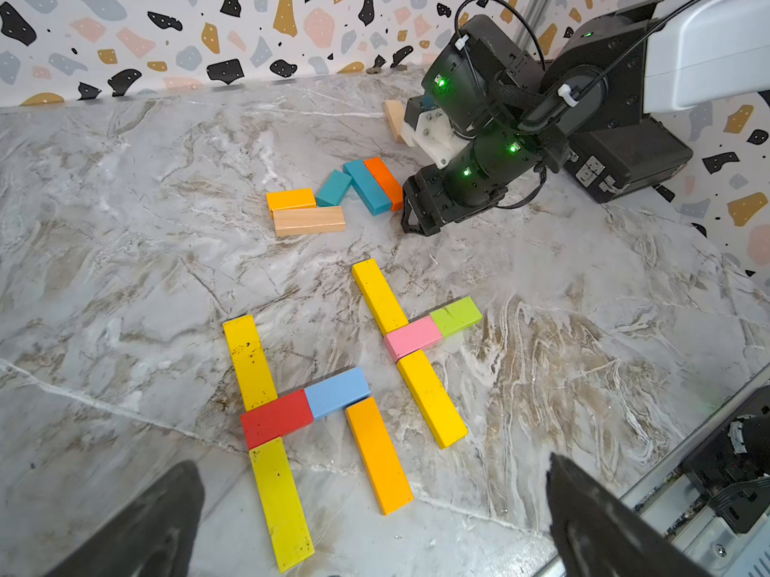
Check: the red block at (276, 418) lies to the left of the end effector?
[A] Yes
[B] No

A

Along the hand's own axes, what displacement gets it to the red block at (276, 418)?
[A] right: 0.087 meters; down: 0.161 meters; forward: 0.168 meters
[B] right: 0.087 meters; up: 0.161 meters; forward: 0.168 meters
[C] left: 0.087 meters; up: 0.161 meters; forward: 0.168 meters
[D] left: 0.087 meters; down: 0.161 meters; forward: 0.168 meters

D

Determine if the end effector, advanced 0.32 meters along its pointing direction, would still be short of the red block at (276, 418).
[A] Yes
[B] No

B

